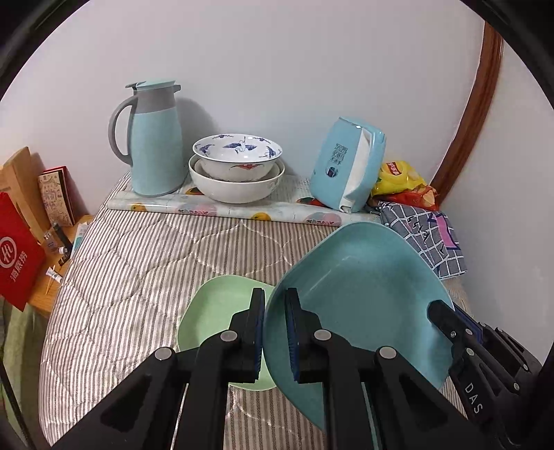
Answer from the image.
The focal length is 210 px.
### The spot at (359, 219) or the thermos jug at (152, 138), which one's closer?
The thermos jug at (152, 138).

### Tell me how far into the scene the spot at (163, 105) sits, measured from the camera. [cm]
29.4 cm.

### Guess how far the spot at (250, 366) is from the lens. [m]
0.068 m.

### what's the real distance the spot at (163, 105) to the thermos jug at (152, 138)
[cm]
6.7 cm.

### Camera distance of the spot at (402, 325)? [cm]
14.5 cm.

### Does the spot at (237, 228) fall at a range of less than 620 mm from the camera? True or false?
True.

